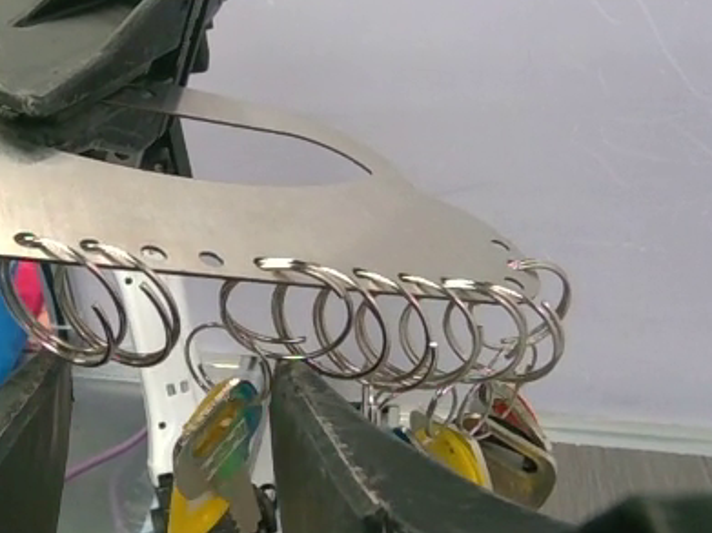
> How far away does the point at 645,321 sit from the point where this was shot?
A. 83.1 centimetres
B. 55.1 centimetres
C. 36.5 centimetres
A
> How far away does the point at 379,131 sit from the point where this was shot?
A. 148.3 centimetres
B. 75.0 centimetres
B
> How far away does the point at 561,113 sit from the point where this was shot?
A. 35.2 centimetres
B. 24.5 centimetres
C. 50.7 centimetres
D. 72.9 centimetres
D
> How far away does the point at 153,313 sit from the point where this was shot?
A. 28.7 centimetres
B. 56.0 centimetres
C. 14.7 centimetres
B
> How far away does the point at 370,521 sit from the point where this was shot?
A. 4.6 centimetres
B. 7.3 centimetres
B
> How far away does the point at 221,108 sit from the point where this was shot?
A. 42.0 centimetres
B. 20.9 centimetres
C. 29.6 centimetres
B
